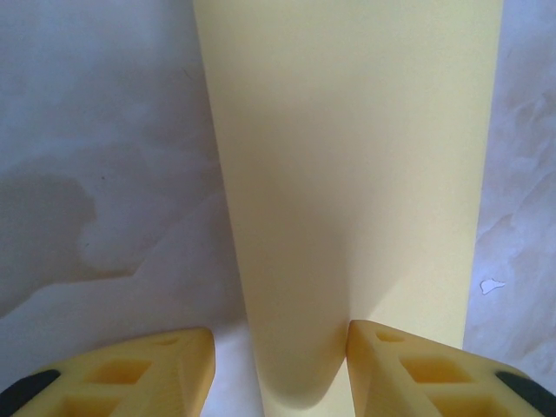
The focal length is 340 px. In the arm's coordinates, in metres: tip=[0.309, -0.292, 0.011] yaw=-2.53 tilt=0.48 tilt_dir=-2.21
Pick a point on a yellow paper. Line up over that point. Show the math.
Yellow paper: at (350, 104)
Spot straight below the gripper: (275, 336)
Error right in the picture ≈ 0.017 m
Error up in the picture ≈ 0.061 m
Picture right, in the arm's axes = (cos(yaw), sin(yaw)) = (cos(-2.53), sin(-2.53)) = (-0.819, -0.574)
Picture up, in the arm's axes = (-sin(yaw), cos(yaw)) = (0.574, -0.819)
Move = error right · picture right + error up · picture up = 0.017 · (-0.819, -0.574) + 0.061 · (0.574, -0.819) = (0.021, -0.060) m
New position = tip + move = (0.309, -0.292) + (0.021, -0.060) = (0.330, -0.352) m
Distance to move = √(0.021² + (-0.060)²) = 0.064 m
Lined up to begin with (within 0.02 m)? 0.064 ≥ 0.02, so no
